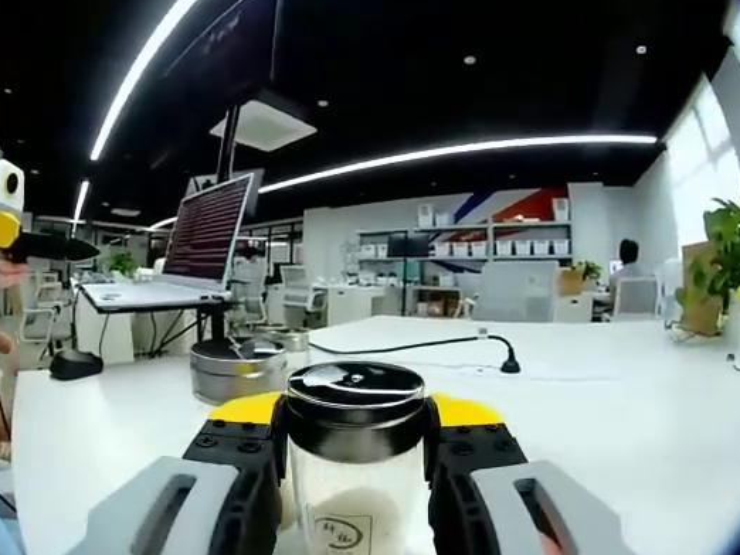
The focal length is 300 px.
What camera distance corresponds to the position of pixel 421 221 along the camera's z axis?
5376mm

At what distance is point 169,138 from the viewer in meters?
0.597

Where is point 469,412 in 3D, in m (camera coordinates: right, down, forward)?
(0.034, 0.046, 0.090)

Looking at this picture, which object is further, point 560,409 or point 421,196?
point 421,196

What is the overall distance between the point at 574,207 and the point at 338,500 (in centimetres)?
545.3

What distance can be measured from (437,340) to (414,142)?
3.652m

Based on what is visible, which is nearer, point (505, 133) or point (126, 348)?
point (126, 348)

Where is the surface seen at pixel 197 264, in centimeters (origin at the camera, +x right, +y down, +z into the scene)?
(-37.1, -2.5, 56.9)

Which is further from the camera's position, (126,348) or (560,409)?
(126,348)

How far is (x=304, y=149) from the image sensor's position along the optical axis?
12.756 feet

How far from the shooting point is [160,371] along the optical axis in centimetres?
37.5

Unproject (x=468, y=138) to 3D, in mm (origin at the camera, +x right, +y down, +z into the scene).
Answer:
(1355, -1870, 3578)

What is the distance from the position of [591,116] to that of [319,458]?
4263mm

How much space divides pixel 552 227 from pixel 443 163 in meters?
2.181

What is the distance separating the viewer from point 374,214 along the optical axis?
560.4 cm

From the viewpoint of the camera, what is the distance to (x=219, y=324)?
0.669 meters

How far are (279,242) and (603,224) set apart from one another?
5.904 m

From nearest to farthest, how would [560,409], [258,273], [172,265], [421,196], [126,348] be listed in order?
[560,409] < [172,265] < [126,348] < [258,273] < [421,196]

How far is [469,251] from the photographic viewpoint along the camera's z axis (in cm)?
506.6

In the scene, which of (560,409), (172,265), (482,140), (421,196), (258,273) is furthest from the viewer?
(421,196)

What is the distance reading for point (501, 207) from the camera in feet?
15.960

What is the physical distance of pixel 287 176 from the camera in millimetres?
4503

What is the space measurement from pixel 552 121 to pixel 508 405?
3957 mm
